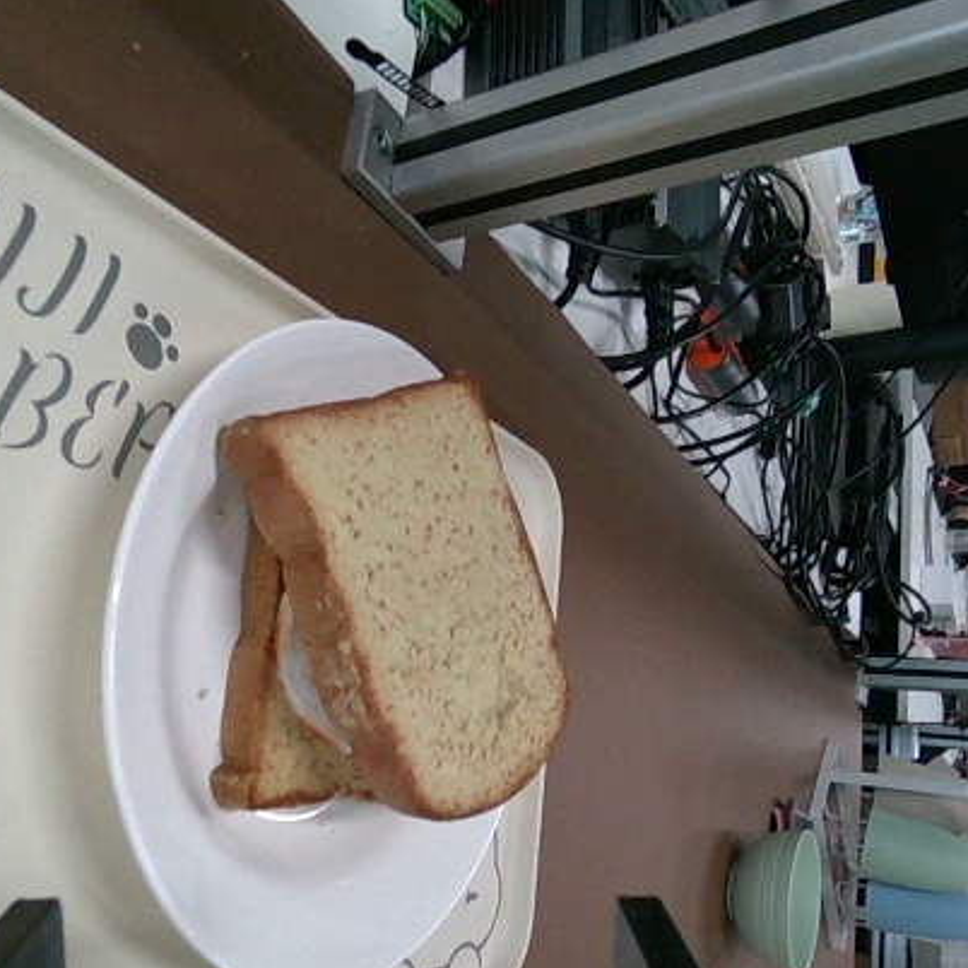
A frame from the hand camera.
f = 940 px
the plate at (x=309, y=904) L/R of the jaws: left
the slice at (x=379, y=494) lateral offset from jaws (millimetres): right 4
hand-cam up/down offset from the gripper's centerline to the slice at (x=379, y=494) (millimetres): up 73
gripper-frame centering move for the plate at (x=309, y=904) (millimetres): left 23, down 74
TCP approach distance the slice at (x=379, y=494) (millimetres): 129
